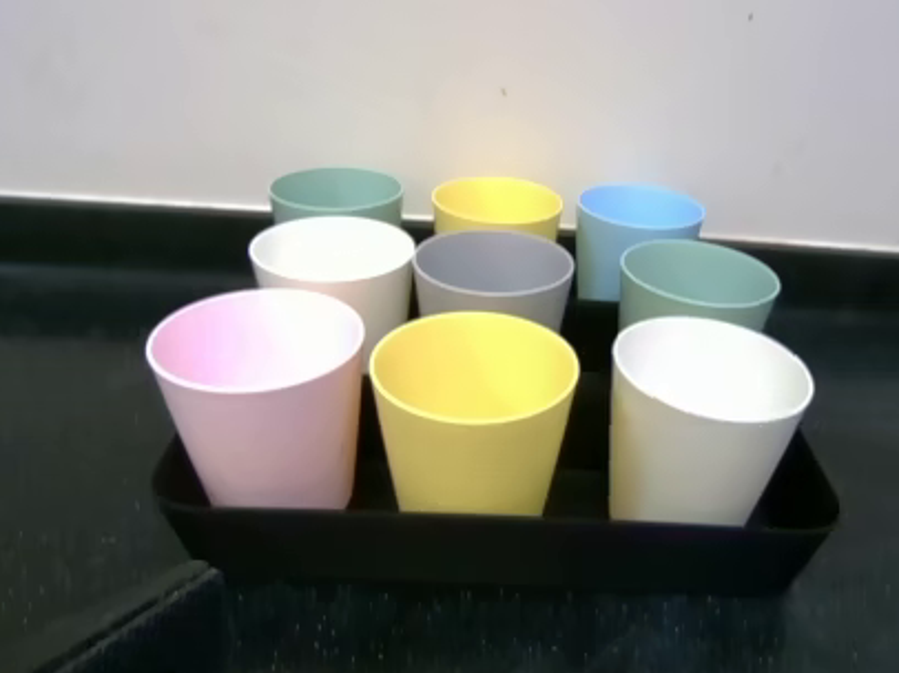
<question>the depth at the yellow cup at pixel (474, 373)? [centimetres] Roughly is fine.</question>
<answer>About 31cm.</answer>
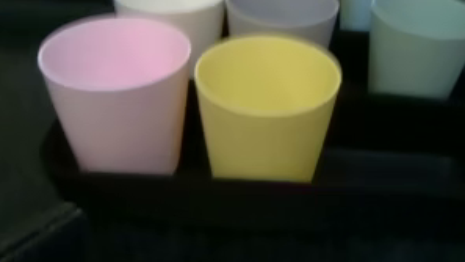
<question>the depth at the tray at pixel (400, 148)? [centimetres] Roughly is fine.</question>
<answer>About 36cm.</answer>
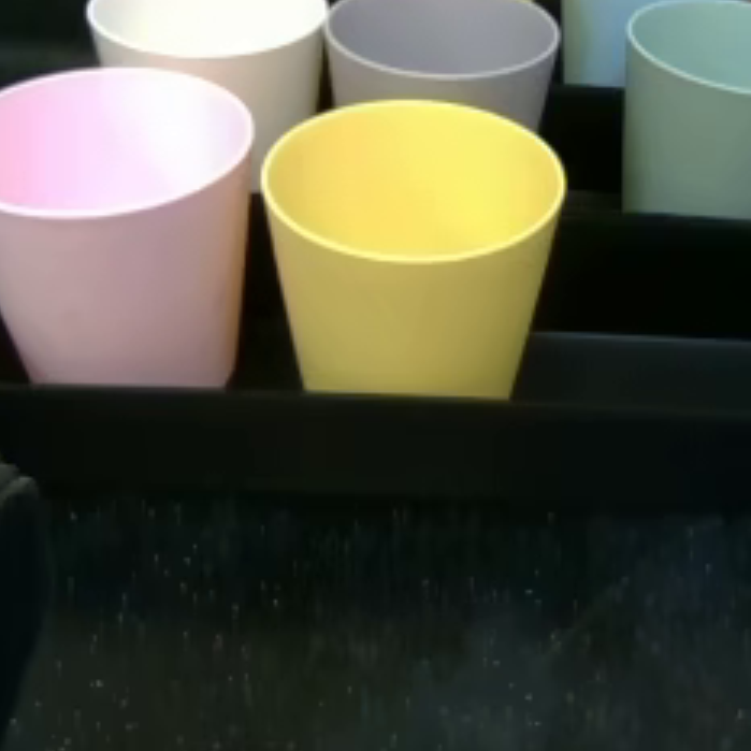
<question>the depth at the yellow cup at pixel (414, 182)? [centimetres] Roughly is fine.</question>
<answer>About 31cm.</answer>
